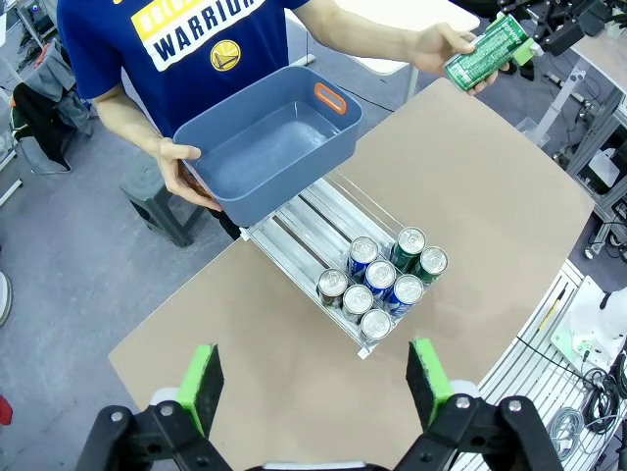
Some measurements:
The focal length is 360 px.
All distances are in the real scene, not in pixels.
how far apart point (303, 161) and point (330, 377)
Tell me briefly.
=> The distance separating point (303, 161) and point (330, 377) is roughly 42.0 cm.
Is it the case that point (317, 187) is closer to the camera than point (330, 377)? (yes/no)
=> no
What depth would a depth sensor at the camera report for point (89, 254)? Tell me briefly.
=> The camera depth at point (89, 254) is 175.9 cm.
